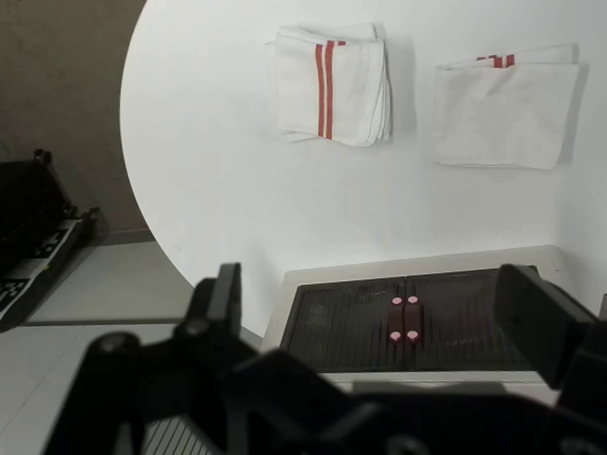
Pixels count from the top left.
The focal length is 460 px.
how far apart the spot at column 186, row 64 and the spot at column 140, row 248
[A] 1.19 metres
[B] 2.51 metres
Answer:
[A]
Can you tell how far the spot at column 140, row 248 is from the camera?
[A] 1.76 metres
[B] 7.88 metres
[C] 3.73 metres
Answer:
[A]
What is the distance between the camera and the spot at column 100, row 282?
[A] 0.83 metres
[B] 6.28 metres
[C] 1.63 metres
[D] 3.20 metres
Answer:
[C]
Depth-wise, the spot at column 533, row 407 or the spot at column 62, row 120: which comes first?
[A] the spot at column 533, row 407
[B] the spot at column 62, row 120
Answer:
[A]
